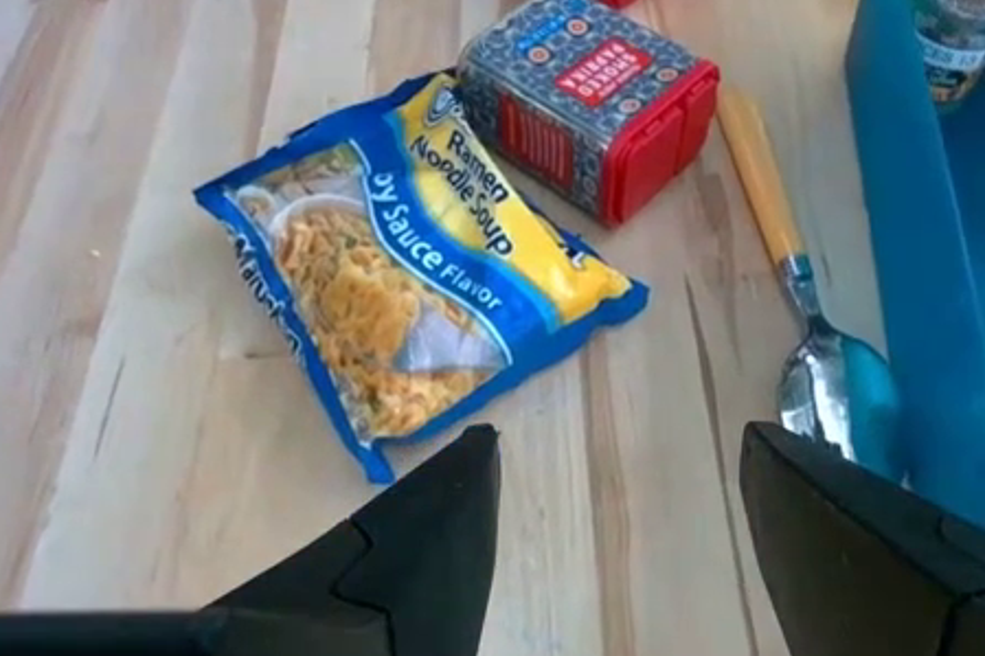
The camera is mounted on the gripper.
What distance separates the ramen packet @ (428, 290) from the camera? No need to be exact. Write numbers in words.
Nine inches

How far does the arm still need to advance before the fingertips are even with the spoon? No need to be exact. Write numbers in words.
Five inches

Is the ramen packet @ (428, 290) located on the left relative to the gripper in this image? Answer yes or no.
Yes

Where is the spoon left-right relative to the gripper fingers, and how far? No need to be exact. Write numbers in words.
Right three inches

